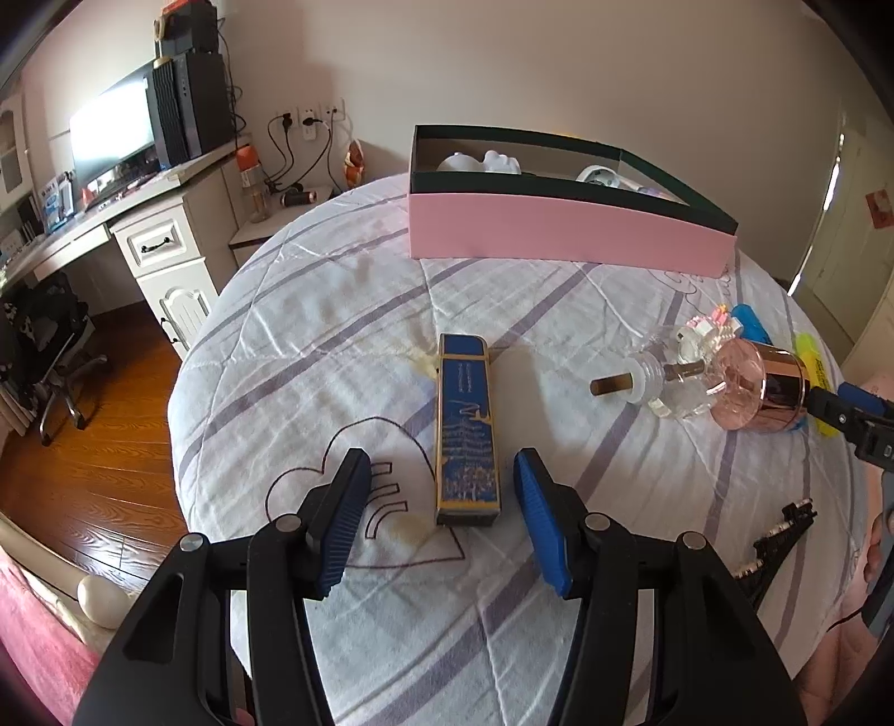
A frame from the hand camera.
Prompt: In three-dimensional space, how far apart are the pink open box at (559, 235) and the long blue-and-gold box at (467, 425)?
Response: Around 162 millimetres, point to point.

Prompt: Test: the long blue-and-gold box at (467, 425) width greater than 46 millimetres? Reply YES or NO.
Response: NO.

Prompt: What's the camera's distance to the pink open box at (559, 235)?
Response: 212 millimetres or so.

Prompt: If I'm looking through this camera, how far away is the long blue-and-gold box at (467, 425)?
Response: I'd estimate 118 millimetres.

